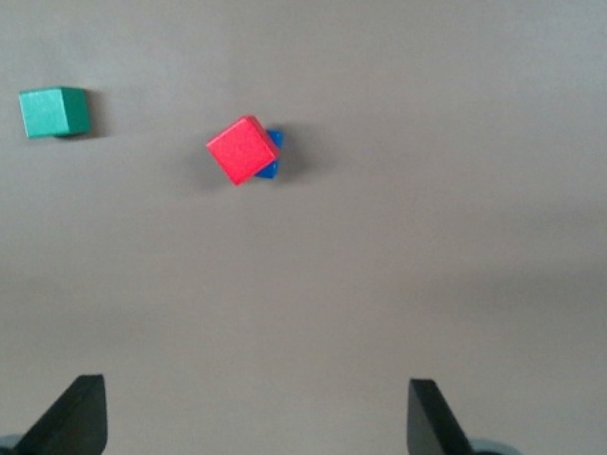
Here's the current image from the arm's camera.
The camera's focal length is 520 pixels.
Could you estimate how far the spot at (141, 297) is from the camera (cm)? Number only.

62

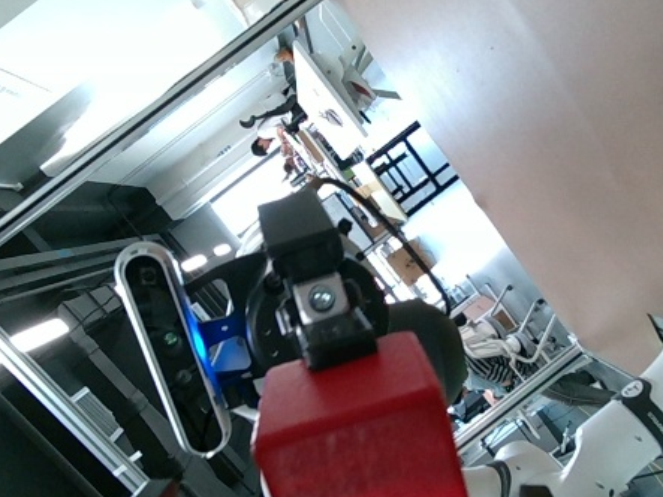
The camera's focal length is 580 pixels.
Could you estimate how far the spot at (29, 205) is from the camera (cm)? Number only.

161

